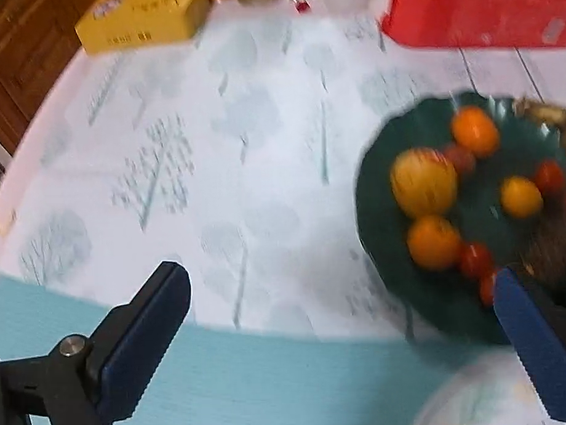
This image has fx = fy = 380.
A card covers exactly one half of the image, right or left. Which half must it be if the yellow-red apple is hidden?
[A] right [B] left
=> [A] right
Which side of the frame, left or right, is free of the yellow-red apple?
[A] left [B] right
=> [A] left
